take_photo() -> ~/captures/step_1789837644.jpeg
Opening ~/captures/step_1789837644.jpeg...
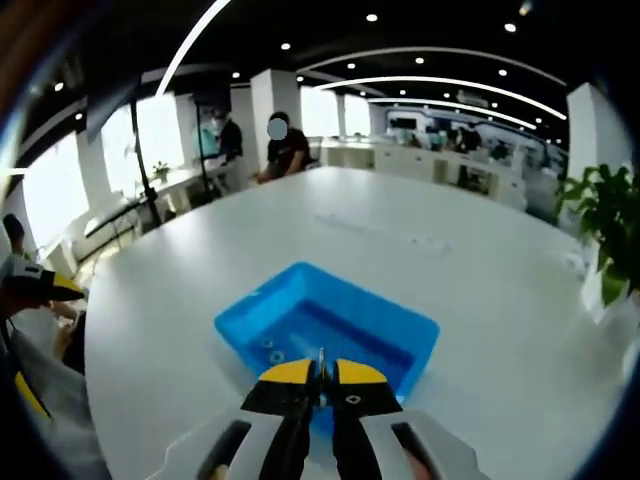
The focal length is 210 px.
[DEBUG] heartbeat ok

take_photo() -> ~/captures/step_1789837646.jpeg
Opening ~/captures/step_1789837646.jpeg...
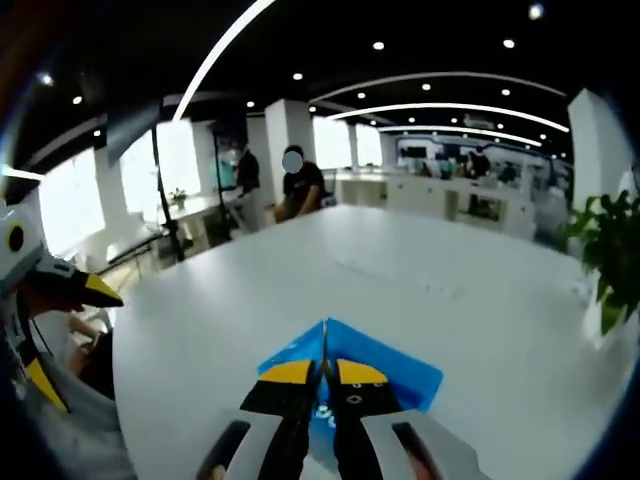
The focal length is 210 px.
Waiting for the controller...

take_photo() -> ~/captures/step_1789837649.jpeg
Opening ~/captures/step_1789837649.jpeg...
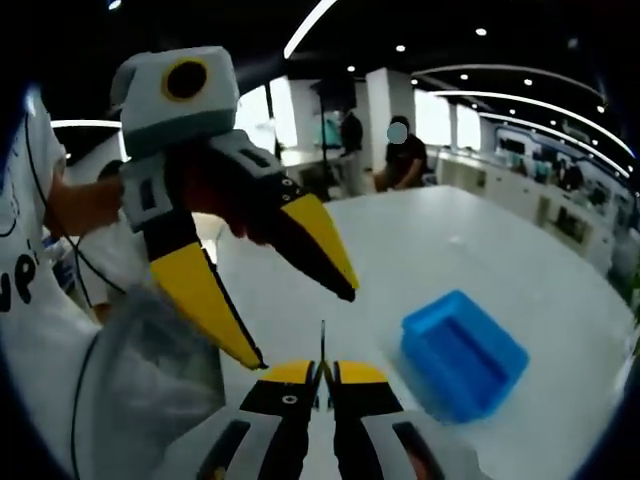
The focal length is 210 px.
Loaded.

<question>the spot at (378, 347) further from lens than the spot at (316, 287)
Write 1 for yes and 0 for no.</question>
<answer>0</answer>
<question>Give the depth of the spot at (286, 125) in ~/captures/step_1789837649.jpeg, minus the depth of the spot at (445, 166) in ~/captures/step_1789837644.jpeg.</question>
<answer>111.4 cm.</answer>
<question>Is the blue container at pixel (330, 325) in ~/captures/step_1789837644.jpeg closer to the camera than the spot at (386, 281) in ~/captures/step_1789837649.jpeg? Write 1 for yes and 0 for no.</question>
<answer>1</answer>
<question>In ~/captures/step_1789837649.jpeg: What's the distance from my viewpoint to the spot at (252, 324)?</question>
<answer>32.7 cm.</answer>
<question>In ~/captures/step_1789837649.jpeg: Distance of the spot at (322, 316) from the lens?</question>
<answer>33.5 cm.</answer>
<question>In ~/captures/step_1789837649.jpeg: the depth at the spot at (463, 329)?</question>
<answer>26.3 cm.</answer>
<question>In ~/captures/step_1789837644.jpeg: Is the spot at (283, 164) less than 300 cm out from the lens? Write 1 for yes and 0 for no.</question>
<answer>1</answer>
